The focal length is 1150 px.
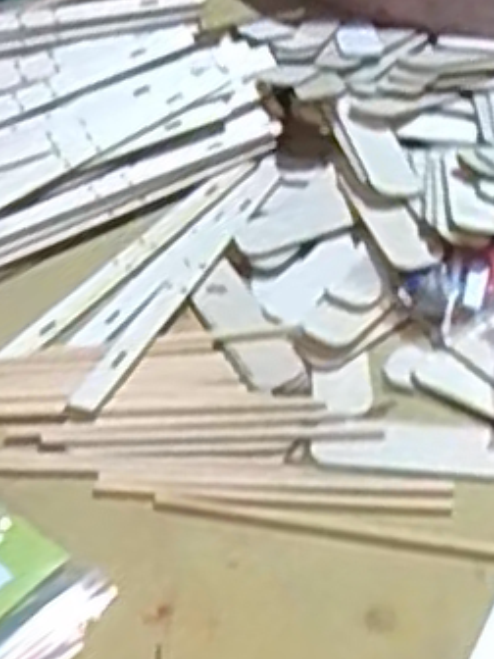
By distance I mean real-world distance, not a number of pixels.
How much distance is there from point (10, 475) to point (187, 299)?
12.6 cm

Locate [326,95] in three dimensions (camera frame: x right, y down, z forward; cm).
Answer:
(4.4, -13.0, 63.8)

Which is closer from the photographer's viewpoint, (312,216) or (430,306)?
(430,306)

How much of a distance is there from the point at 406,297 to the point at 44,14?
282 mm

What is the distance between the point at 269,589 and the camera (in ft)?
1.493

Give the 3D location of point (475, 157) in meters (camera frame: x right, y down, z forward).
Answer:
(0.120, -0.090, 0.598)

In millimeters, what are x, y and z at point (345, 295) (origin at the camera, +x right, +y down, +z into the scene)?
(48, -17, 557)

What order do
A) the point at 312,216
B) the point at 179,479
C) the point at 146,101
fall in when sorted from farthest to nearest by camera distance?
the point at 146,101
the point at 312,216
the point at 179,479

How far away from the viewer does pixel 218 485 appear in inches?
19.42

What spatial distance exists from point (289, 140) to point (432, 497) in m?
0.273

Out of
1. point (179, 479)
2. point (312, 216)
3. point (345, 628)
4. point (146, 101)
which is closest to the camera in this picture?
point (345, 628)

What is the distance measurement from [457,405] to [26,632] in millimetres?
206

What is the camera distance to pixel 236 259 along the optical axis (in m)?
0.596

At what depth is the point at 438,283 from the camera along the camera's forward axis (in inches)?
21.47

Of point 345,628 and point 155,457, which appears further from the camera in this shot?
point 155,457

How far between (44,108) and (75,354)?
171 millimetres

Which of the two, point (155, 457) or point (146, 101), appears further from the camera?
point (146, 101)

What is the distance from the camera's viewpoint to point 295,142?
673 mm

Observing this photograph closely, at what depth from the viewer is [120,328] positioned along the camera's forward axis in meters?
0.563

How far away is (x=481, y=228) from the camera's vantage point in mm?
544

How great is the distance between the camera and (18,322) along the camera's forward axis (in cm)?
57.9

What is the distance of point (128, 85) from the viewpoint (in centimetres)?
66.6

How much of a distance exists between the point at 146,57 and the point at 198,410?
9.79 inches
